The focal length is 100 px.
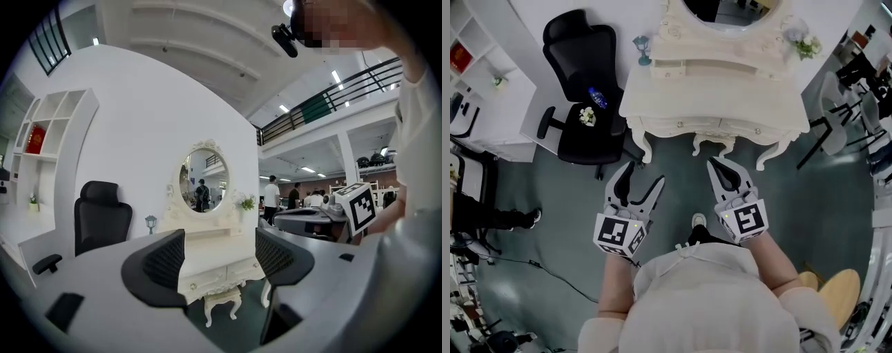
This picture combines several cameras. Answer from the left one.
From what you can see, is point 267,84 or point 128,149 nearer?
point 128,149

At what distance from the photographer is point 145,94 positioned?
0.774 m

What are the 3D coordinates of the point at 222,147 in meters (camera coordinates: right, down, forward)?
(0.009, -0.292, 1.047)

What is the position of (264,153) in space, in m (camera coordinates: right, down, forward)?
(1.616, -0.875, 3.771)

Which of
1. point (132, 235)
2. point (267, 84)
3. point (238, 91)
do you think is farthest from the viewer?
point (238, 91)

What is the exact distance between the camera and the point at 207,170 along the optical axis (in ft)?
3.284

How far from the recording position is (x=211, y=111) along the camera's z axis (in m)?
1.072

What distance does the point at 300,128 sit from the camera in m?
2.429

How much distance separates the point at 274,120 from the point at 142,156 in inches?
165.48

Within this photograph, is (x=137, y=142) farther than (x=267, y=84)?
No

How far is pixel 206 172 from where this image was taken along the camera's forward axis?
991 mm

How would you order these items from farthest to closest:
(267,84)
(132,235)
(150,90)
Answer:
(267,84)
(150,90)
(132,235)

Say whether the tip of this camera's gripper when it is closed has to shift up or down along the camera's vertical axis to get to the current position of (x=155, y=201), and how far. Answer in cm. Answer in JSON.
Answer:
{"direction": "down", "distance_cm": 13.6}

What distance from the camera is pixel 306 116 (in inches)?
92.17

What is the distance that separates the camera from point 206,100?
1079 millimetres

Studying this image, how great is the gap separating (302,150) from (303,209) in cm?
370.8

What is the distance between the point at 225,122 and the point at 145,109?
85.8 cm

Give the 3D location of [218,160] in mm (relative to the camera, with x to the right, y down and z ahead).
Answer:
(-40, -163, 1048)

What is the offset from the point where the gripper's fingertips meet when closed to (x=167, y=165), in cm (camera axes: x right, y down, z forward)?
(-44.5, -13.7, 67.0)

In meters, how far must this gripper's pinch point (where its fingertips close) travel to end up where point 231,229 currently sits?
0.826

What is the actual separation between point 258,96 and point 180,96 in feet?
13.895

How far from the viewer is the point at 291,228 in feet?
0.501

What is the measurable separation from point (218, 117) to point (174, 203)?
3.299 feet

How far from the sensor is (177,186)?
0.771m

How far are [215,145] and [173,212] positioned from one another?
69.7cm

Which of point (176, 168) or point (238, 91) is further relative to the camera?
point (238, 91)

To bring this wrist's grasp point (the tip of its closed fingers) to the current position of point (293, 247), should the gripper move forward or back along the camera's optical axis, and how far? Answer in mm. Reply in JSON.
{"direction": "back", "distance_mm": 54}
